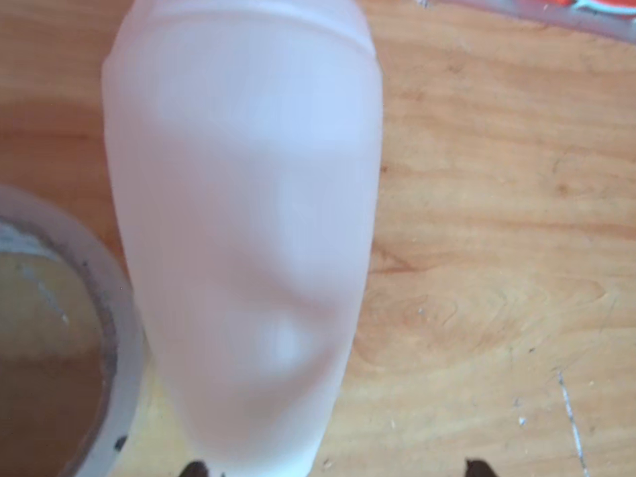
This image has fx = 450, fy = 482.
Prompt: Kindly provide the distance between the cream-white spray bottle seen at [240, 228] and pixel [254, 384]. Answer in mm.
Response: 37 mm.

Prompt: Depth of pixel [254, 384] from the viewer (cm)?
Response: 11.4 cm.

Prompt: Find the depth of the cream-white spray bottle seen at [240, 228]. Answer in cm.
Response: 11.0 cm.

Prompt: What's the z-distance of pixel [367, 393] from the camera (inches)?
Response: 7.2 in.

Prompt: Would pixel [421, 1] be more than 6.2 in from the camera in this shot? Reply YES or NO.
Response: YES.

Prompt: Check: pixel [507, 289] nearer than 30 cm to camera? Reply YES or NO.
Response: YES.

